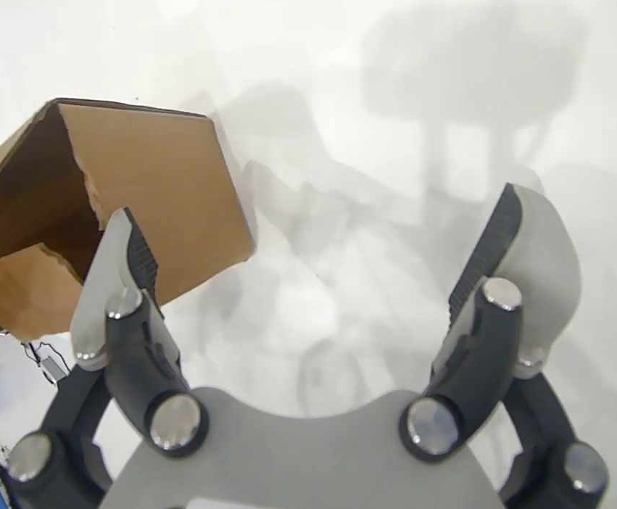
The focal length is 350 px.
| camera proximity point (569, 412) vs point (526, 417) | point (526, 417) |
| camera proximity point (516, 154) vs point (213, 238) | point (516, 154) |
| camera proximity point (598, 14) vs point (5, 20) | point (598, 14) |
| point (181, 187) range from camera | 14.8 cm |
